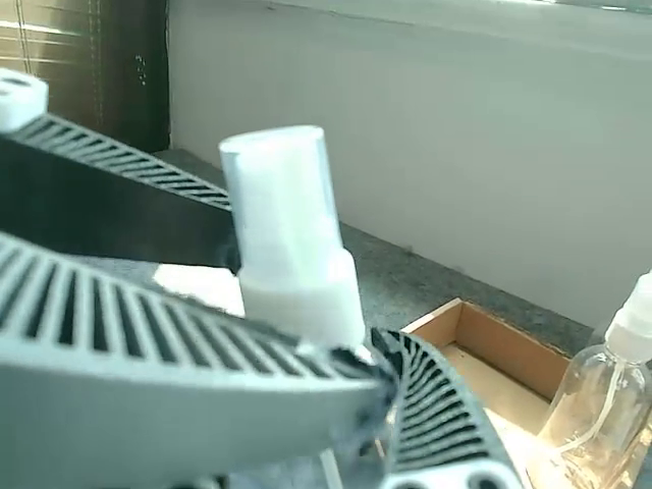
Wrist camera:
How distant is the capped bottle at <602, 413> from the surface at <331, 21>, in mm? Best guess: 448 millimeters.
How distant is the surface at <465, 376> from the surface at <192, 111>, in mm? Best guess: 568 millimeters.
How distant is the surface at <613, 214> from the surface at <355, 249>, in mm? Best guess: 261 millimeters.
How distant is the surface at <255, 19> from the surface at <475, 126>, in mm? Best guess: 317 millimeters.
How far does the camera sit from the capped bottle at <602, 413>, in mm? The capped bottle at <602, 413> sits about 255 millimeters away.
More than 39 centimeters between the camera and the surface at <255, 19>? yes
